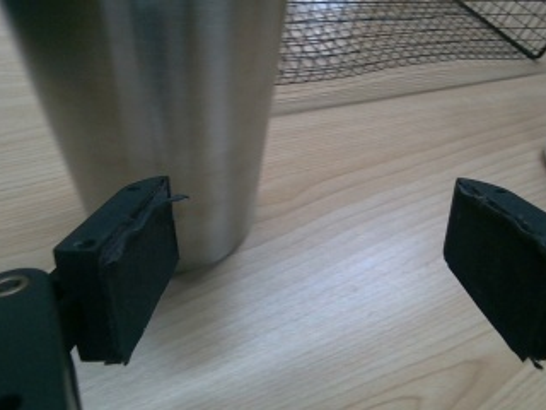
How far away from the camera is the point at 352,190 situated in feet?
0.783

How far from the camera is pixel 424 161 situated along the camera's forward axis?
0.265 meters

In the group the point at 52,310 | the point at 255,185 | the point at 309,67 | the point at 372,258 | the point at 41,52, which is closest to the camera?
the point at 52,310

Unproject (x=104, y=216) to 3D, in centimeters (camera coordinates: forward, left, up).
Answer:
(8.0, 3.5, -0.2)

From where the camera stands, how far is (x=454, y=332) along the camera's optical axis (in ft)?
0.613

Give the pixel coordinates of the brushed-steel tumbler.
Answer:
(164,110)

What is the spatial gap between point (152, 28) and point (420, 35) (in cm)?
37.9

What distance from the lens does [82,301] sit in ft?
0.231

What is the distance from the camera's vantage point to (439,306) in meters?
0.195

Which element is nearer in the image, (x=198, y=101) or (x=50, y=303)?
(x=50, y=303)

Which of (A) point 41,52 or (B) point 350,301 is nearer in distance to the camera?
(A) point 41,52

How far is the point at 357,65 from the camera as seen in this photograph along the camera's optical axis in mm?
333

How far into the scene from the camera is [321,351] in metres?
0.174

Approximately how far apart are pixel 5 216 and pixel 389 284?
20.6cm

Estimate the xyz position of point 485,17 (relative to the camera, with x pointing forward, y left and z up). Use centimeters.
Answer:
(44.2, -26.2, 23.0)

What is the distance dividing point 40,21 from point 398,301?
187mm

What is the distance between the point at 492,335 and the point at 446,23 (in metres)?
0.374

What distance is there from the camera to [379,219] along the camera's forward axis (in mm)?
227
